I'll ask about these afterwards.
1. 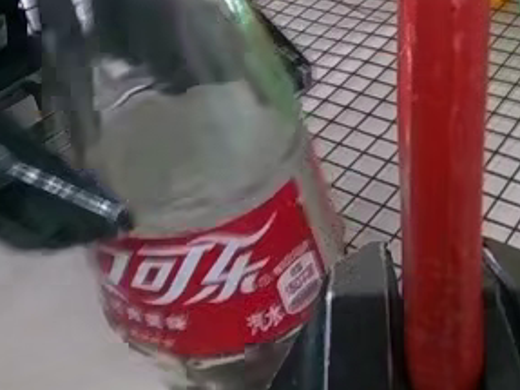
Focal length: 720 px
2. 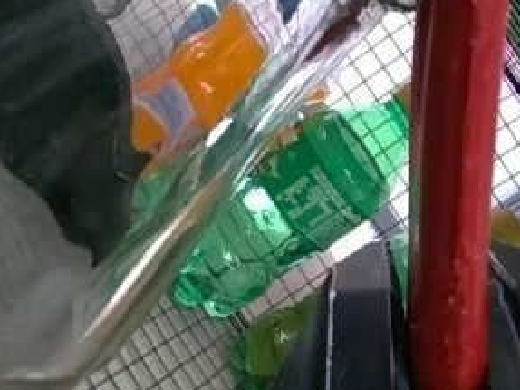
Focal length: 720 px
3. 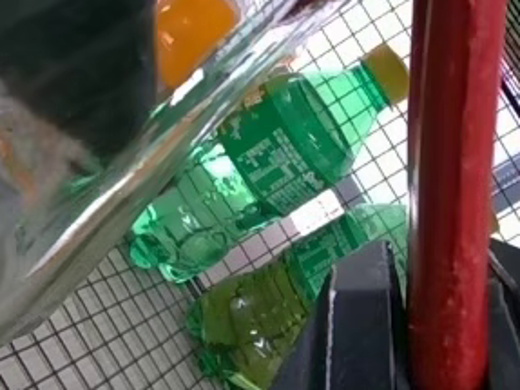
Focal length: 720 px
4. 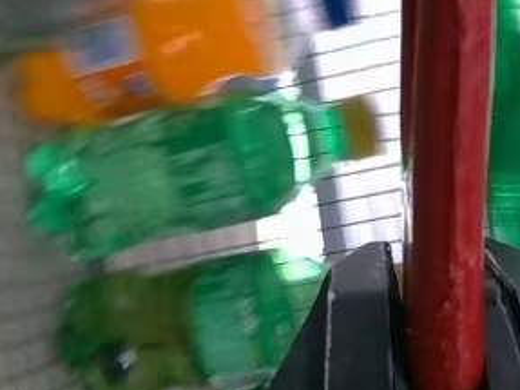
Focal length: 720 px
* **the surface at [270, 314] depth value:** 323 mm
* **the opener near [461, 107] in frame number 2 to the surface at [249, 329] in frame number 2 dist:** 309 mm
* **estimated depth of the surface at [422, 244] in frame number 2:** 62 mm
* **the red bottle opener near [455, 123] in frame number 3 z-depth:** 59 mm
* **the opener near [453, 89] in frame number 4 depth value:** 58 mm
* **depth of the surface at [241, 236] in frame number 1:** 142 mm
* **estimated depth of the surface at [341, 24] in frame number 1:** 383 mm
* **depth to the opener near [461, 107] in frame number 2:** 57 mm
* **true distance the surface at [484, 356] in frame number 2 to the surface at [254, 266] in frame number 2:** 268 mm
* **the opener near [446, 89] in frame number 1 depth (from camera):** 56 mm
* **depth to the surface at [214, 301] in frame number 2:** 339 mm
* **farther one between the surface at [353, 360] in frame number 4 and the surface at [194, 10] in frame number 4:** The surface at [194, 10] in frame number 4
